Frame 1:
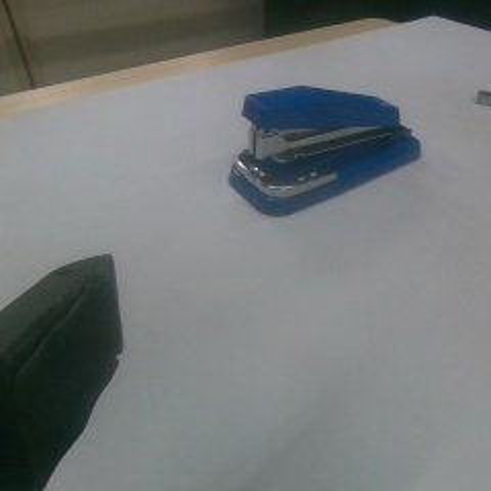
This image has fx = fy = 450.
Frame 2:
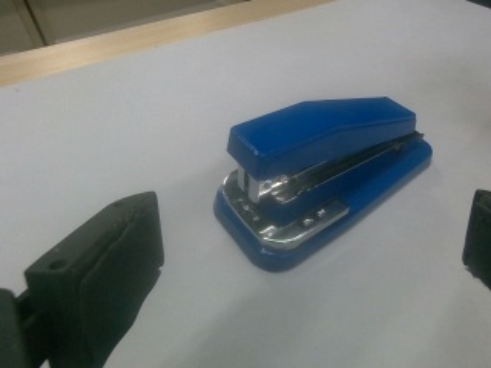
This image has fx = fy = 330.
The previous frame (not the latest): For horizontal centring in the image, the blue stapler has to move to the left.
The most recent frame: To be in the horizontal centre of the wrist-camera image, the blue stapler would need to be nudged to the left.
